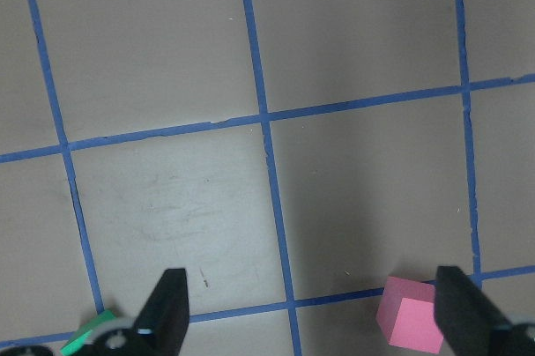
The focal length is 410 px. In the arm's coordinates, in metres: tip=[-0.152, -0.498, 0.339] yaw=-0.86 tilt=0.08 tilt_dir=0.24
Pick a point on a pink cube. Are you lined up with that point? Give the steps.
Pink cube: at (404, 317)
Spot straight below the gripper: (287, 170)
Gap right in the picture ≈ 0.129 m
Gap up in the picture ≈ -0.163 m
Picture right, in the arm's axes = (cos(yaw), sin(yaw)) = (cos(-0.86), sin(-0.86)) = (0.652, -0.758)
Picture up, in the arm's axes = (-sin(yaw), cos(yaw)) = (0.758, 0.652)
Move = gap right × picture right + gap up × picture up = 0.129 × (0.652, -0.758) + (-0.163) × (0.758, 0.652) = (-0.039, -0.204) m
New position = tip + move = (-0.152, -0.498) + (-0.039, -0.204) = (-0.191, -0.702) m
Length of the move = √((-0.039)² + (-0.204)²) = 0.208 m
Lined up (within 0.02 m)? 0.208 ≥ 0.02, so no
